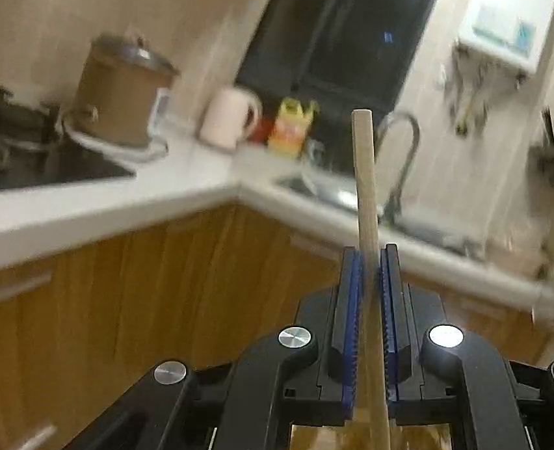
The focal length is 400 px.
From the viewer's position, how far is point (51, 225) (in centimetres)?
47.3

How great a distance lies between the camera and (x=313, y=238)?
1083 mm

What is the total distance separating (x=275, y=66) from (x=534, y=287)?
137.1 centimetres

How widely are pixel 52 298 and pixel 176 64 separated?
1.18m

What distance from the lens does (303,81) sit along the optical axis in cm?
165.3

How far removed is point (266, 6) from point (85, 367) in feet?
5.33

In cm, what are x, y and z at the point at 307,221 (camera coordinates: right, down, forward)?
(8.1, -1.0, 107.7)

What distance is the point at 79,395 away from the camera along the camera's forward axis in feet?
2.33

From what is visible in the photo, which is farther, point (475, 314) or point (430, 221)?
point (430, 221)

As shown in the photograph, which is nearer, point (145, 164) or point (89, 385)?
point (89, 385)

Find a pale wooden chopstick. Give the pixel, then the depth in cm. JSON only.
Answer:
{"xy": [367, 186], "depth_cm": 12.6}

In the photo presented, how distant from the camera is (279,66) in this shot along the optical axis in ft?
5.51

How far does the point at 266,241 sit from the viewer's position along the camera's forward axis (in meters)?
1.13

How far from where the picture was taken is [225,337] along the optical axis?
4.045 feet

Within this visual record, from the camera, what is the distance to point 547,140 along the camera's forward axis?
1.10 meters

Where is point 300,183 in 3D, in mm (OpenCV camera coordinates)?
(84, -148, 1409)

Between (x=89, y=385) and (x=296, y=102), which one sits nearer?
(x=89, y=385)

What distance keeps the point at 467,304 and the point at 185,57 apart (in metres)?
1.33
